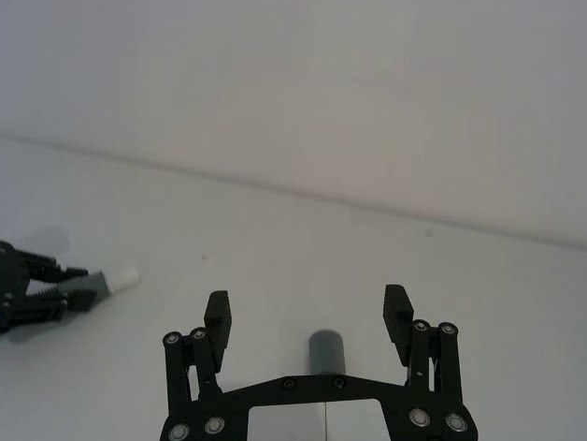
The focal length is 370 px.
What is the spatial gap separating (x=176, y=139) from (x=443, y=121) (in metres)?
0.362

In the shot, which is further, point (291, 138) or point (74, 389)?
point (291, 138)

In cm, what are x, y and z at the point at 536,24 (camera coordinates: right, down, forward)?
(23.1, -18.6, 34.7)

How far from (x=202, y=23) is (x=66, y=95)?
0.254m

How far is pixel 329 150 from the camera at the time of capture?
1.596ft

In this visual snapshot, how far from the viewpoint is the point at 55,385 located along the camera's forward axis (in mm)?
263

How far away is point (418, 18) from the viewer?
0.371m

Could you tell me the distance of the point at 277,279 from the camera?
34.7cm

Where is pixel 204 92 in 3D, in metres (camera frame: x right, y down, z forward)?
(-0.117, -0.168, 0.482)

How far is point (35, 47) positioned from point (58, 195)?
233mm

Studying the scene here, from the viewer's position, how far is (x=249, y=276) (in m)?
0.347

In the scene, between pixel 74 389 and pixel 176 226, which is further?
pixel 176 226

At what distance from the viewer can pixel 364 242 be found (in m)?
0.393

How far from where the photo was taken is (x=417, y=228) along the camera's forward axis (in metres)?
0.418

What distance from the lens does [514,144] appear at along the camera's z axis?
0.416m

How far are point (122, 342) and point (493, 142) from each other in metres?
0.433

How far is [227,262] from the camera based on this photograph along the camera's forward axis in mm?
360

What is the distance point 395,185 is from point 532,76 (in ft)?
0.614

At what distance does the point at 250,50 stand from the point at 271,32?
0.112ft

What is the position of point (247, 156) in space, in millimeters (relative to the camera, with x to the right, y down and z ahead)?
(-66, -90, 521)
